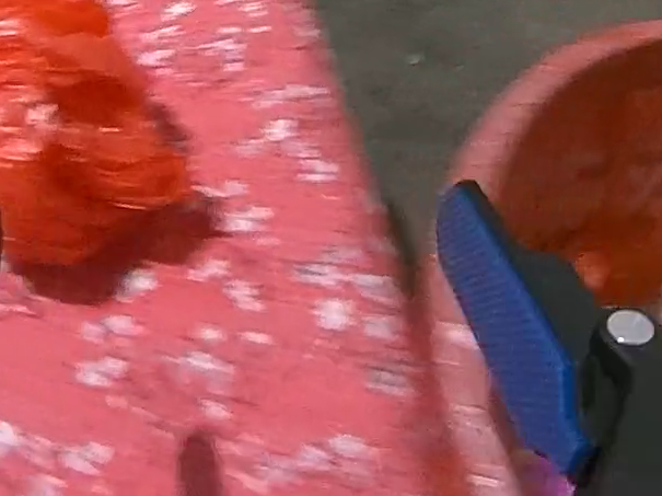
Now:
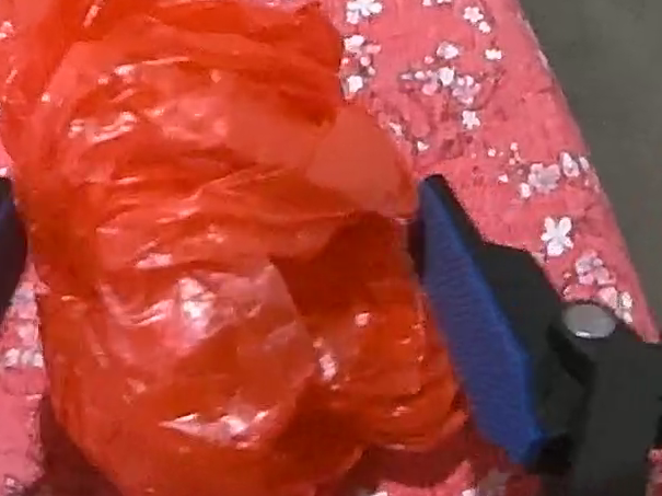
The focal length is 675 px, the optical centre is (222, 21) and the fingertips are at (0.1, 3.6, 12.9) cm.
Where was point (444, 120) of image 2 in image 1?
[213, 69]
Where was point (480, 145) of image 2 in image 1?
[234, 82]
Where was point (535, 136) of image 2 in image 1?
[274, 75]
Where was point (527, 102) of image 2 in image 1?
[277, 56]
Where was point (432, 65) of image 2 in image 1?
[214, 39]
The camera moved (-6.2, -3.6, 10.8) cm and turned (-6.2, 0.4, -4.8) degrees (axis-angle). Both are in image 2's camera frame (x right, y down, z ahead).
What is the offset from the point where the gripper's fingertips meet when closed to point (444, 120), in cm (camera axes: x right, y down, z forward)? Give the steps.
Same point in image 1: (213, 69)
Lens distortion: small
With the camera's turn undone = (213, 69) rotated by (6.2, -0.4, 4.8) degrees = (207, -5)
Parallax in x = 207 − 444 = -237 px
Pixels from centre = 207 − 222 = -15 px
Depth = (focal length × move right − pixels from centre × move ahead) / parallax = (675 × (-6.2) − (-15) × 10.8) / (-237) = (-4185 − (-162)) / (-237) = -4023 / (-237) = 17.0 cm
Right of the camera ≈ 5.9 cm
Down from the camera ≈ 2.6 cm
From the fingertips = (right, down, depth) − fingertips = (5.9, 2.6, 17.0) − (0.1, 3.6, 12.9) = (5.8, -1.0, 4.1) cm
Would closing now pinch that exact spot? no
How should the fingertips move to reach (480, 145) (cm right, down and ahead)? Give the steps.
Same point in image 1: (234, 82)
Lens distortion: significant, but it mostly cancels in the depth
With the camera's turn undone = (234, 82) rotated by (6.2, -0.4, 4.8) degrees = (227, 9)
Parallax in x = 227 − 480 = -253 px
Pixels from centre = 227 − 222 = 5 px
Depth = (focal length × move right − pixels from centre × move ahead) / parallax = (675 × (-6.2) − 5 × 10.8) / (-253) = (-4185 − 54) / (-253) = -4239 / (-253) = 16.8 cm
Right of the camera ≈ 6.8 cm
Down from the camera ≈ 3.3 cm
From the fingertips = (right, down, depth) − fingertips = (6.8, 3.3, 16.8) − (0.1, 3.6, 12.9) = (6.7, -0.3, 3.9) cm
Would closing now pinch that exact spot? no
